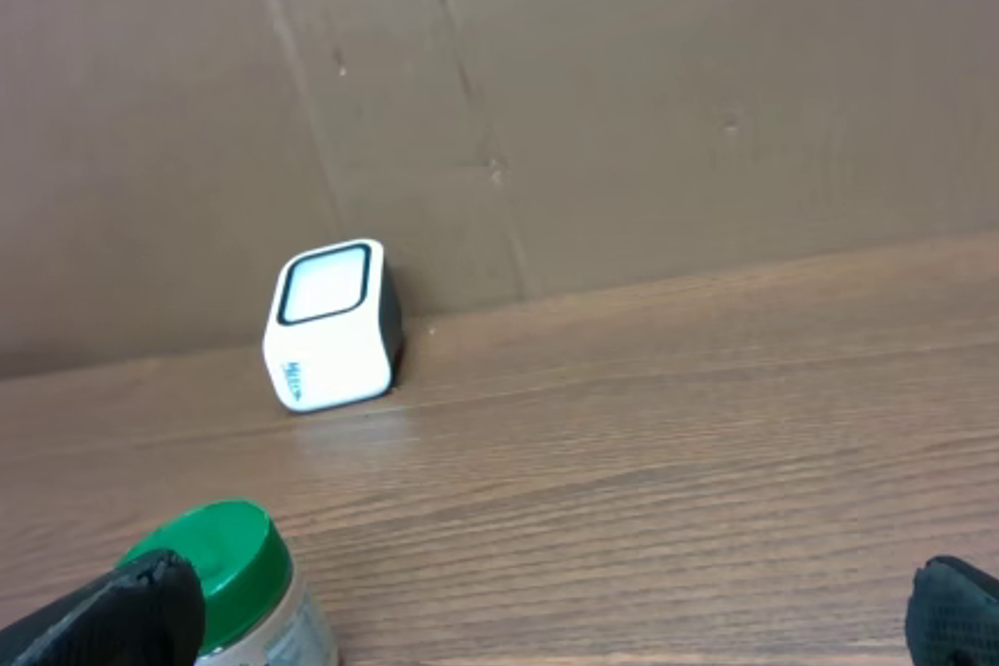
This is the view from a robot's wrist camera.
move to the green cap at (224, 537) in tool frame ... Left 0.134 metres, down 0.130 metres and forward 0.158 metres.
